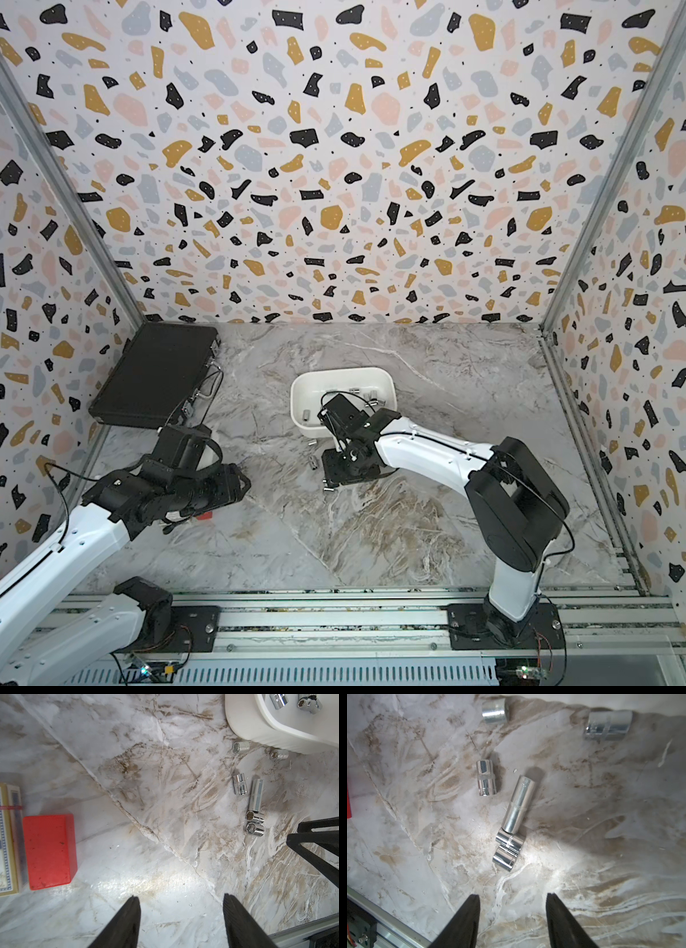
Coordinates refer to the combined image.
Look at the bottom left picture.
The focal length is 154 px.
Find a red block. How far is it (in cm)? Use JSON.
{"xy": [48, 852], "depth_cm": 12.7}
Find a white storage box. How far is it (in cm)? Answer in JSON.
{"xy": [245, 710], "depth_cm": 18.0}
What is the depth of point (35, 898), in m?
0.148
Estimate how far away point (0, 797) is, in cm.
12.3
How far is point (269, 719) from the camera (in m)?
0.166
